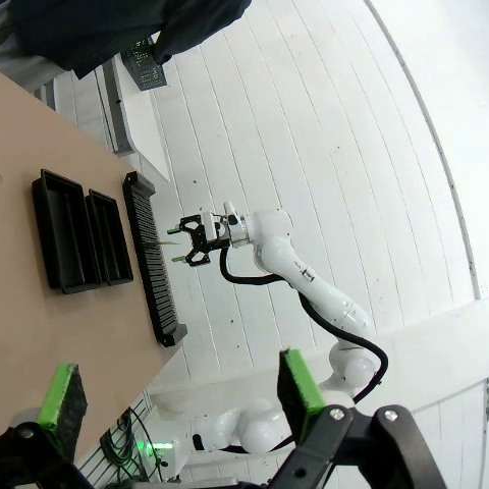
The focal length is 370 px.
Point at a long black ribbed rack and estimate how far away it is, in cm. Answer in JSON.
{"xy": [137, 187], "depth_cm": 100.6}
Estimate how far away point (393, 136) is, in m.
1.951
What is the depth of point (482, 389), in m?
1.677
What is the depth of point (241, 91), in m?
2.160
